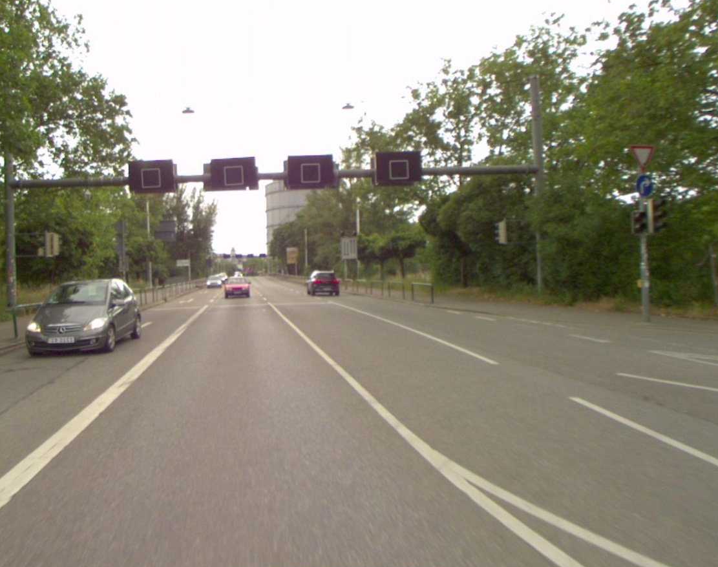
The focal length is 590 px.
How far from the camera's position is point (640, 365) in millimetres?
11221

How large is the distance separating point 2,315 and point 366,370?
51.0 ft

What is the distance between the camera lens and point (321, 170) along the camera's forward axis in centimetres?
2321

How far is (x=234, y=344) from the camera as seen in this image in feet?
43.9

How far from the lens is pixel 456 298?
3168 cm

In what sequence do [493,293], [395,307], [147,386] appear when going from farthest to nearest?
[493,293], [395,307], [147,386]

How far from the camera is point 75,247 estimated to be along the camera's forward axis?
27.8 meters

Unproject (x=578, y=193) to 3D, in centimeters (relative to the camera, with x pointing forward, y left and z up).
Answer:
(2470, -801, 348)

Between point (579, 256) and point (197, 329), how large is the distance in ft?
45.4

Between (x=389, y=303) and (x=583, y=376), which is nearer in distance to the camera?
(x=583, y=376)

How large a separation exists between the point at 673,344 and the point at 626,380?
5.10 m

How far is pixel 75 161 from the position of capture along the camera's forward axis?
27828 mm

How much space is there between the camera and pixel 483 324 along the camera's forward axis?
18863 millimetres

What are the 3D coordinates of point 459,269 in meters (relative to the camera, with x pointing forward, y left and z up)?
(35.47, -5.34, 0.82)

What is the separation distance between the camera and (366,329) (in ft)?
56.0

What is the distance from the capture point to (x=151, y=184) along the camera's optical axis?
863 inches

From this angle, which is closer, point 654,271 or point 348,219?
point 654,271

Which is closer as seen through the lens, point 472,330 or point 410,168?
point 472,330

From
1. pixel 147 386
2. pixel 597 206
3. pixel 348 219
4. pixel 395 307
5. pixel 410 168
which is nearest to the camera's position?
pixel 147 386

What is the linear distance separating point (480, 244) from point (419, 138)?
10.0 metres

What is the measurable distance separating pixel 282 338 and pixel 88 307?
4.96 m

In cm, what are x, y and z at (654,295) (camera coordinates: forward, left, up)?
(1964, -845, -32)

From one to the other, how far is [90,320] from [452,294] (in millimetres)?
24597
